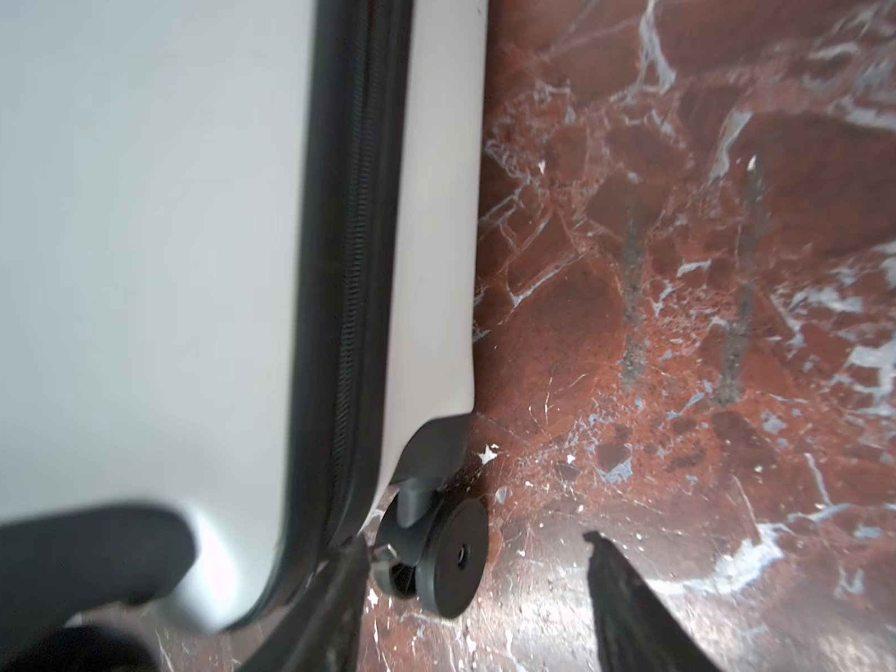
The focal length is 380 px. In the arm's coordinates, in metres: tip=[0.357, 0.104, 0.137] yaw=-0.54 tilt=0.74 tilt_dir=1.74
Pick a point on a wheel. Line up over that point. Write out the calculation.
Wheel: pixel (450, 565)
Spot straight below the gripper: (590, 453)
Gap right in the picture ~ -0.062 m
Gap up in the picture ~ -0.052 m
Picture right, in the arm's axes = (cos(yaw), sin(yaw)) = (cos(-0.54), sin(-0.54)) = (0.858, -0.514)
Picture up, in the arm's axes = (-sin(yaw), cos(yaw)) = (0.514, 0.858)
Move = gap right * picture right + gap up * picture up = -0.062 * (0.858, -0.514) + (-0.052) * (0.514, 0.858) = (-0.080, -0.013) m
Goal = tip + move = (0.357, 0.104) + (-0.080, -0.013) = (0.277, 0.091) m
Distance to move = sqrt((-0.080)**2 + (-0.013)**2) = 0.081 m
Lined up already (within 0.02 m)? 0.081 >= 0.02, so no
